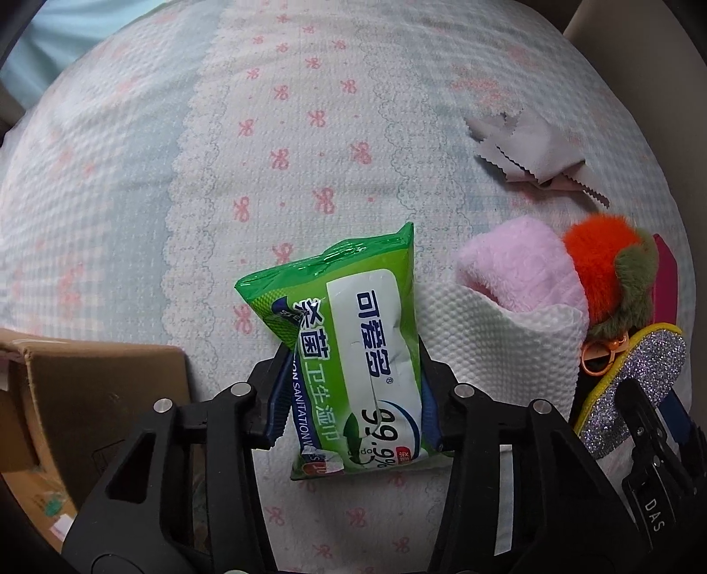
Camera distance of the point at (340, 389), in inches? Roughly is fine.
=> 3 inches.
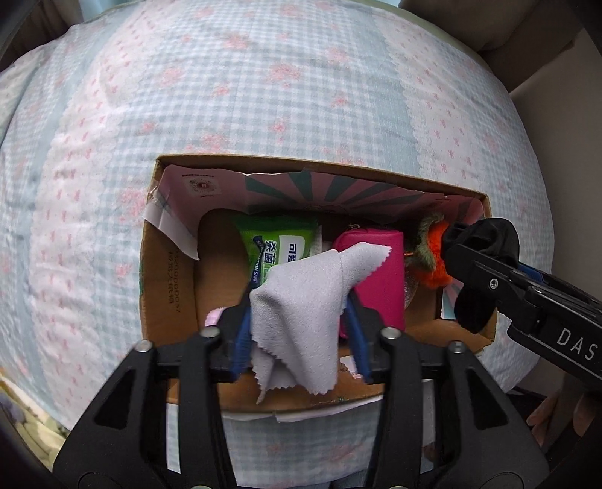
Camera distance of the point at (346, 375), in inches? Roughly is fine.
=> 6 inches.
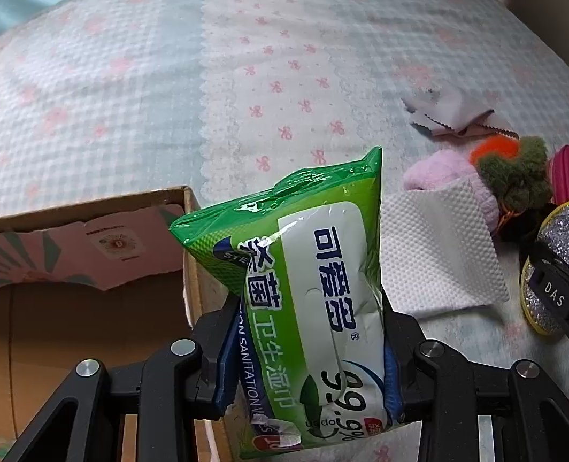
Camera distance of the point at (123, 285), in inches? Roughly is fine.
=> 9 inches.
